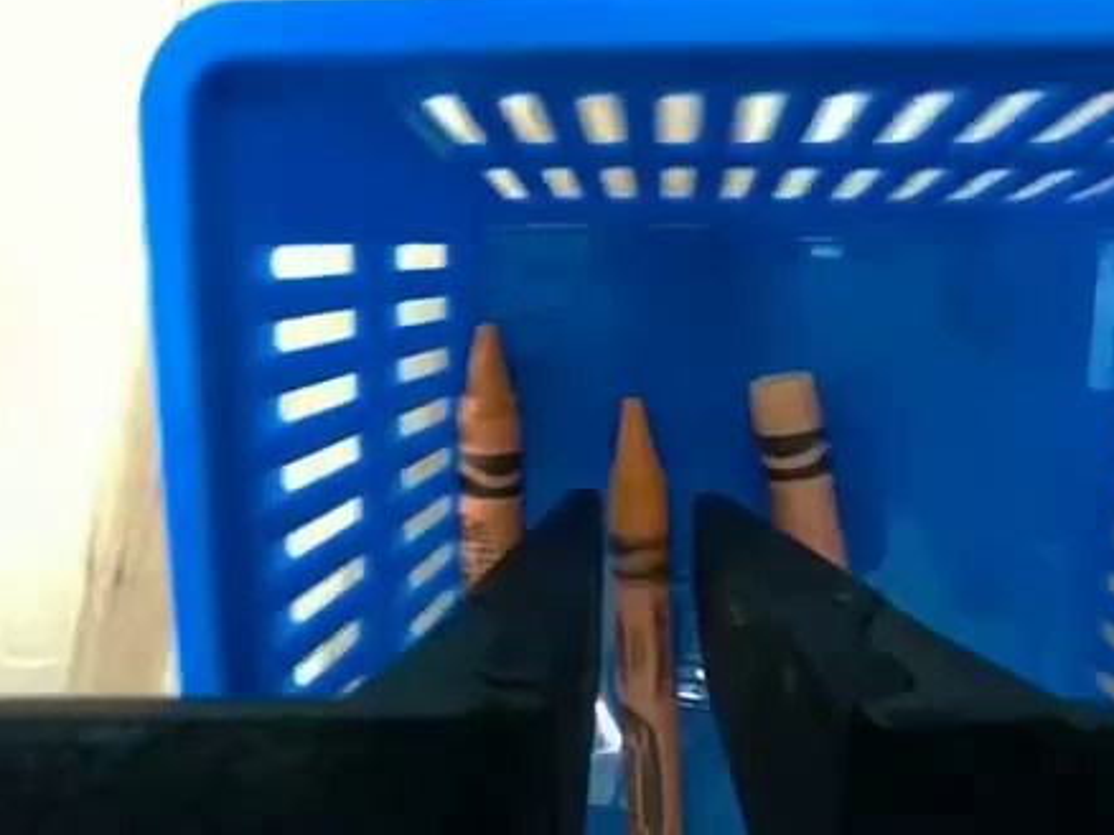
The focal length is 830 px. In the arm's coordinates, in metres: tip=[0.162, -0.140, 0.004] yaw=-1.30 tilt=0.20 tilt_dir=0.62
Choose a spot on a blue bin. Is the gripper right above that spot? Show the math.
Blue bin: pixel (303, 126)
Going straight down, the gripper lands at: (650, 520)
Gap right in the picture ≈ -0.032 m
Gap up in the picture ≈ 0.047 m
Picture right, in the arm's axes = (cos(yaw), sin(yaw)) = (cos(-1.30), sin(-1.30)) = (0.267, -0.964)
Picture up, in the arm's axes = (-sin(yaw), cos(yaw)) = (0.964, 0.267)
Move = gap right * picture right + gap up * picture up = -0.032 * (0.267, -0.964) + 0.047 * (0.964, 0.267) = (0.037, 0.043) m
Goal = tip + move = (0.162, -0.140) + (0.037, 0.043) = (0.199, -0.097) m
Length of the move = sqrt(0.037^2 + 0.043^2) = 0.057 m
Lined up (within 0.02 m)? 0.057 >= 0.02, so no
